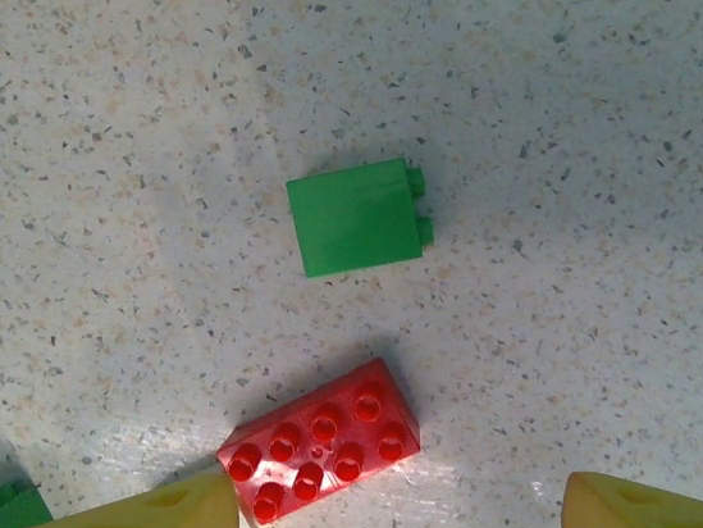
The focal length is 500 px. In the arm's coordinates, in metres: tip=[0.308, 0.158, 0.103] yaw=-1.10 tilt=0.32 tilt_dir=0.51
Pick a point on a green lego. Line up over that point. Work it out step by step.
Green lego: pixel (357, 221)
Where the gripper would land: (400, 375)
Error right in the image: about -0.013 m
Error up in the image: about 0.054 m
Image right, in the arm's axes = (cos(yaw), sin(yaw)) = (cos(-1.10), sin(-1.10)) = (0.454, -0.891)
Image up, in the arm's axes = (-sin(yaw), cos(yaw)) = (0.891, 0.454)
Move = error right * image right + error up * image up = -0.013 * (0.454, -0.891) + 0.054 * (0.891, 0.454) = (0.042, 0.036) m
Target = tip + move = (0.308, 0.158) + (0.042, 0.036) = (0.350, 0.194) m
Length of the move = sqrt(0.042^2 + 0.036^2) = 0.055 m
Lined up to begin with (within 0.02 m)? 0.055 >= 0.02, so no
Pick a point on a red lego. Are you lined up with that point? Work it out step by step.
Red lego: pixel (319, 451)
Where the gripper would land: (400, 375)
Error right in the image: about -0.027 m
Error up in the image: about -0.022 m
Image right, in the arm's axes = (cos(yaw), sin(yaw)) = (cos(-1.10), sin(-1.10)) = (0.454, -0.891)
Image up, in the arm's axes = (-sin(yaw), cos(yaw)) = (0.891, 0.454)
Move = error right * image right + error up * image up = -0.027 * (0.454, -0.891) + (-0.022) * (0.891, 0.454) = (-0.032, 0.014) m
Target = tip + move = (0.308, 0.158) + (-0.032, 0.014) = (0.276, 0.172) m
Length of the move = sqrt((-0.032)^2 + 0.014^2) = 0.035 m
Lined up (within 0.02 m)? 0.035 >= 0.02, so no
